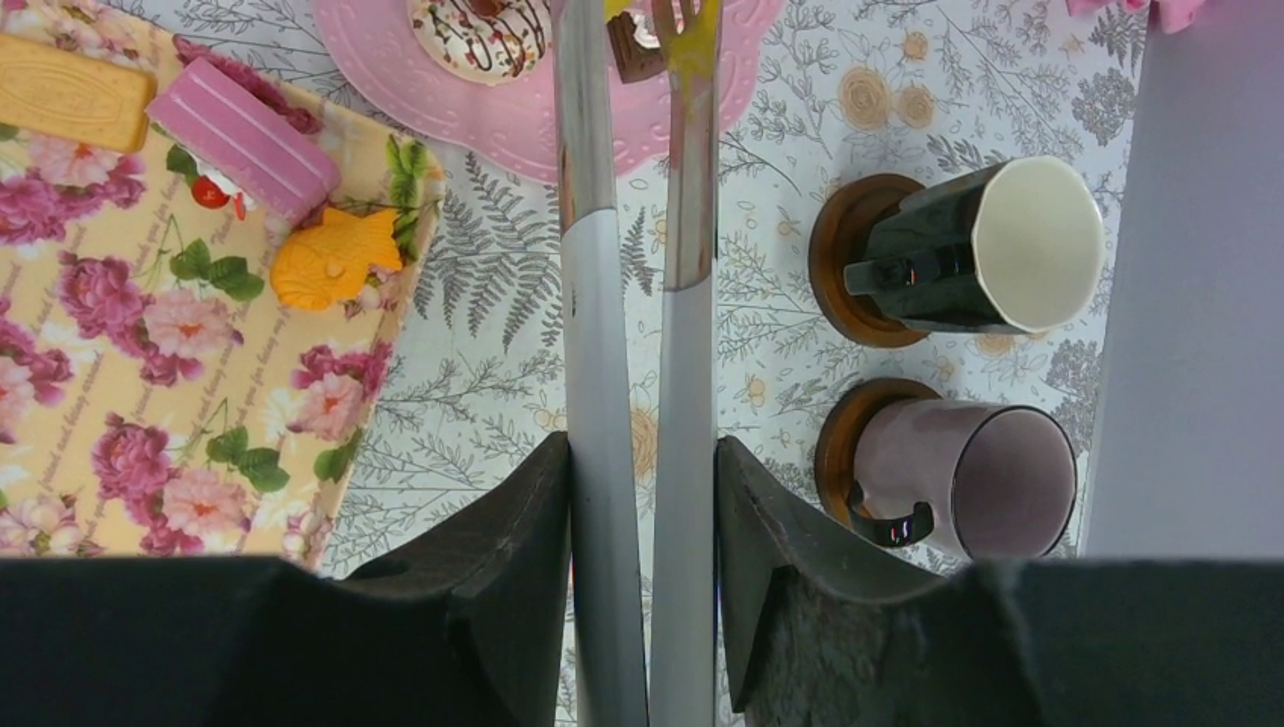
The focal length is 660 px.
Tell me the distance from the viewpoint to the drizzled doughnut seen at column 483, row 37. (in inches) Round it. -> 12 inches.
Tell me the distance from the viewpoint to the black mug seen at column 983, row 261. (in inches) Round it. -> 12 inches.
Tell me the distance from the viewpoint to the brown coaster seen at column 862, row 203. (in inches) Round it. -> 16 inches.
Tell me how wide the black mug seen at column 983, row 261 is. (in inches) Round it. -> 3 inches.
